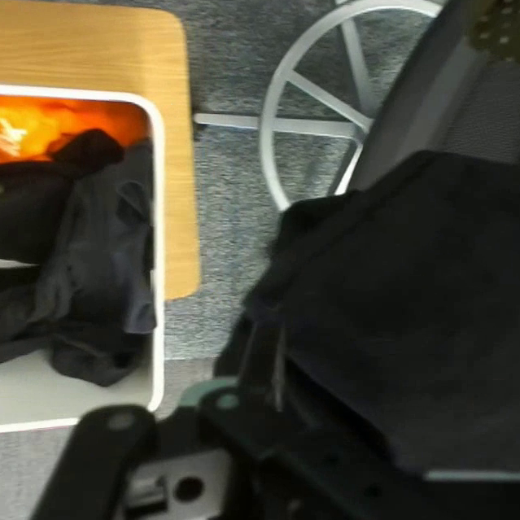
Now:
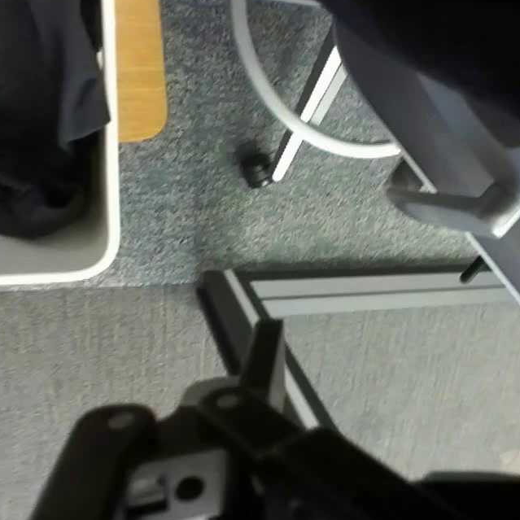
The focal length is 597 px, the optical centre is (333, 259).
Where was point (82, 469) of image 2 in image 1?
on the gripper
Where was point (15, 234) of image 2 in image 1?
[94, 382]
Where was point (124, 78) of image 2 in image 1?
[170, 257]
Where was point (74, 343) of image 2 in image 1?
hidden
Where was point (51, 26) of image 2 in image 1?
[124, 271]
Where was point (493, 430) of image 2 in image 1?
hidden
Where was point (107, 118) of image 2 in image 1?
[156, 323]
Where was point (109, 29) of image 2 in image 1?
[159, 268]
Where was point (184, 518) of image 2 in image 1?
on the gripper
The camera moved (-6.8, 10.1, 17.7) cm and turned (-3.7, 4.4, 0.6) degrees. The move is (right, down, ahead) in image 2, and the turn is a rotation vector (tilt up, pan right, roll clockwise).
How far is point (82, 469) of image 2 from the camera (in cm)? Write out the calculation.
Same point in image 1: it moves with the camera, so can't triangulate
Depth ≈ 9.4 cm
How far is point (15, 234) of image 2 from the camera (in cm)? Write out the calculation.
Same point in image 1: (94, 382)
Lens distortion: small
With the camera's turn undone = (94, 382) rotated by (3.7, -4.4, -0.6) degrees = (43, 349)
Disparity in y = 349 − 234 = 115 px
Pixels from centre = 349 − 259 = 90 px
Depth = (focal length × move down − pixels from centre × move ahead) ÷ disparity = (597 × 10.1 − 90 × 17.7) ÷ 115 = (6029.7 − 1593) ÷ 115 = 4436.7 ÷ 115 = 38.6 cm
